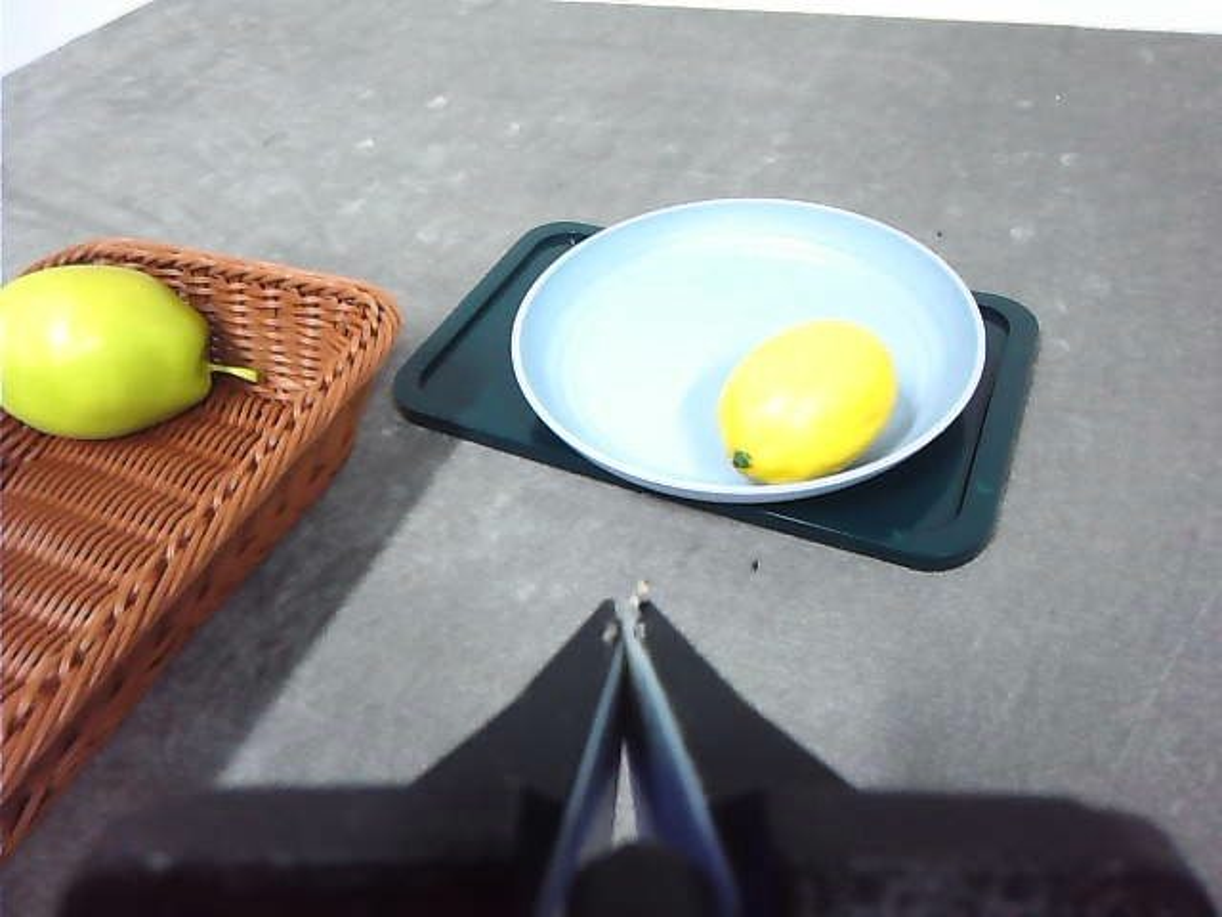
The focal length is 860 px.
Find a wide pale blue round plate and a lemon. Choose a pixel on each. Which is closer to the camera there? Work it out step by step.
Wide pale blue round plate: at (634, 329), depth ≈ 40.4 cm
Lemon: at (808, 400), depth ≈ 30.2 cm
Depths: 30.2 < 40.4
Answer: lemon
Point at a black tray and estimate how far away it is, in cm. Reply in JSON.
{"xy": [927, 514], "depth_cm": 32.1}
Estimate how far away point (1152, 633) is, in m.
0.285
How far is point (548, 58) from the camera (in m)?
0.662
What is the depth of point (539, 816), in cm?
6.7
